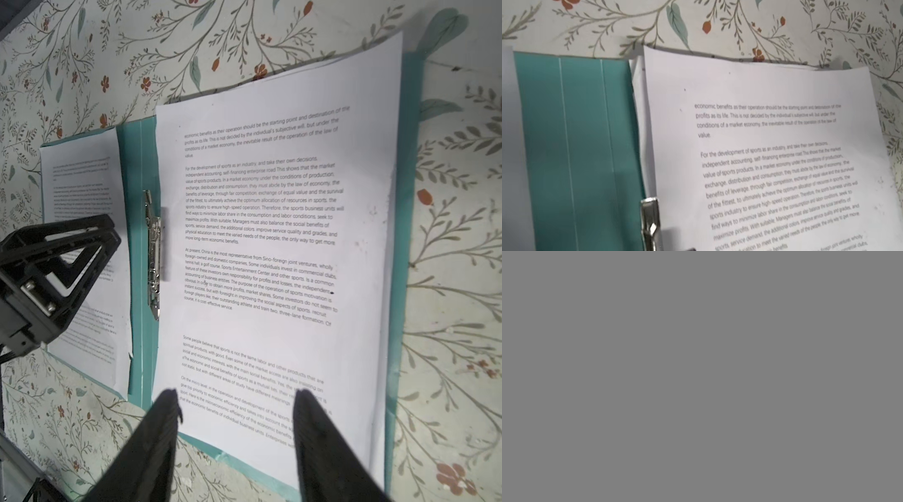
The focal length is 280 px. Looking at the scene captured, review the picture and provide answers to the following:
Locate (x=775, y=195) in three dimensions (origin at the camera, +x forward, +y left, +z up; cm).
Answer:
(19.4, -4.9, -4.5)

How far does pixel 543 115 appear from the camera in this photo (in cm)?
12.7

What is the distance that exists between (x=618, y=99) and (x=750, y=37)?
121 millimetres

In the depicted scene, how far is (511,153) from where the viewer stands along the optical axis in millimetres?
115

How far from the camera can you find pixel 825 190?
0.225 metres

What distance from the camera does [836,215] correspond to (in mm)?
224

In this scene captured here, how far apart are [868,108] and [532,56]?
0.922ft

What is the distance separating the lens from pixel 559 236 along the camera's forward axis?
0.387 feet

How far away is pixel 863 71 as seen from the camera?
0.288 meters

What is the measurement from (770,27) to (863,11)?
163 millimetres

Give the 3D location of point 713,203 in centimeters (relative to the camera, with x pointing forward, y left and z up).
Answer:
(16.4, -0.6, -4.3)

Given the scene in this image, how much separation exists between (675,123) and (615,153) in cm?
3.7

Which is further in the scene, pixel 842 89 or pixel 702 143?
pixel 842 89

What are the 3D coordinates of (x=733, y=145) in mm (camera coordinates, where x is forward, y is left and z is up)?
(184, -19, -13)

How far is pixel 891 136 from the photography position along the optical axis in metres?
0.308

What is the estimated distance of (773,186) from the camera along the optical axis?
0.195 metres

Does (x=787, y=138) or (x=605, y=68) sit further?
(x=787, y=138)

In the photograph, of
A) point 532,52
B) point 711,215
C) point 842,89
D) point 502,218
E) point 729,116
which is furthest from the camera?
point 842,89

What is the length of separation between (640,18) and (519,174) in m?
0.108

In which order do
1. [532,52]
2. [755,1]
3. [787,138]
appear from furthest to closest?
[755,1]
[787,138]
[532,52]

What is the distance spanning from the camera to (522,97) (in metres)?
0.125
